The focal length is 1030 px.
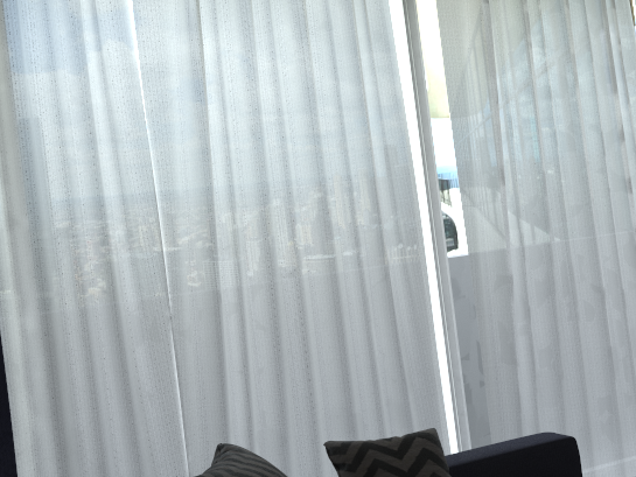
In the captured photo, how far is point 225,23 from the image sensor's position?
4.08 metres

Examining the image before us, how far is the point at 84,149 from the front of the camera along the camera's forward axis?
3.78 m

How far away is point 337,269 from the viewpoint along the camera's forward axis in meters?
4.14

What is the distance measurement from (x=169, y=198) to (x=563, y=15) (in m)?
2.00

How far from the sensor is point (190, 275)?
156 inches

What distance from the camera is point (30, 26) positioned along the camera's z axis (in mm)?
3782

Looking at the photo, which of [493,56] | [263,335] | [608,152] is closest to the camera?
[263,335]

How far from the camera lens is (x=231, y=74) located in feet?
13.4

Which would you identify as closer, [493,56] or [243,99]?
[243,99]

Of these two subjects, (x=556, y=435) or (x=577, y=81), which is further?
(x=577, y=81)

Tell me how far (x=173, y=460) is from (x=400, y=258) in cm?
121

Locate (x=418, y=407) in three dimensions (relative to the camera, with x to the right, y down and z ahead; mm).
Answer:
(420, 706, 4301)

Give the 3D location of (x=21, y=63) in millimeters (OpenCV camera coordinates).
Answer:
(-1031, -613, 3689)

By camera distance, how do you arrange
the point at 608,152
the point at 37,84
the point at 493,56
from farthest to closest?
the point at 608,152
the point at 493,56
the point at 37,84

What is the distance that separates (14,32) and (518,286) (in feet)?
7.50

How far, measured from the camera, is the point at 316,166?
411 centimetres

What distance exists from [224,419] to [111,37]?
147 centimetres

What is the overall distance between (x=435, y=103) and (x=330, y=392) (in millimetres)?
1386

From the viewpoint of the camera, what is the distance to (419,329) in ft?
14.1

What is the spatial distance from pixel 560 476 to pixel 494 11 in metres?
2.02

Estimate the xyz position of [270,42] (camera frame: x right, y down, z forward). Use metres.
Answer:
(-0.19, -0.78, 4.09)

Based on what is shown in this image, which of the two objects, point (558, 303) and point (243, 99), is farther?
point (558, 303)

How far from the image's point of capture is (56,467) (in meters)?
3.68
